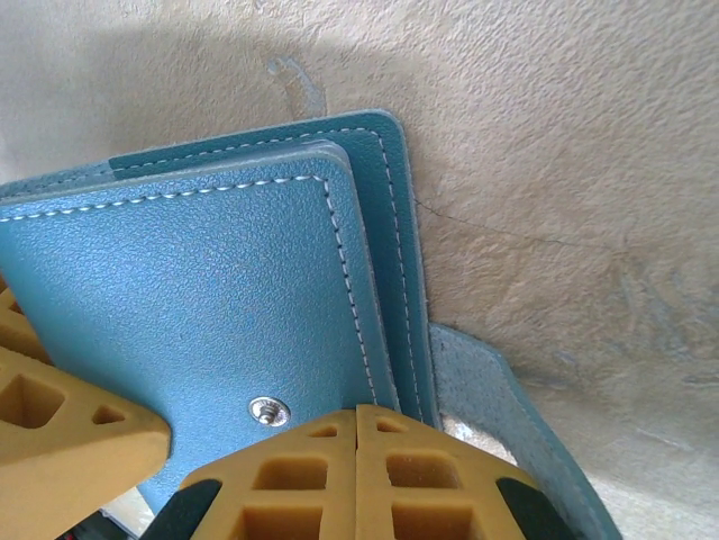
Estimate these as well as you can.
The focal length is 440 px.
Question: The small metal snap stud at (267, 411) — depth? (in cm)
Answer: Depth: 9.2cm.

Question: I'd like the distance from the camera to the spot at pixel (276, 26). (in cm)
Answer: Roughly 7.9cm.

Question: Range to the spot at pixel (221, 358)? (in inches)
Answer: I'd say 3.4in.

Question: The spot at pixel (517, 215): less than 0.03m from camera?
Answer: No

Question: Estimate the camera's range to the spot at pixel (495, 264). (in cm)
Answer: Approximately 7.6cm.

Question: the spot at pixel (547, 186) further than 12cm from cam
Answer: No

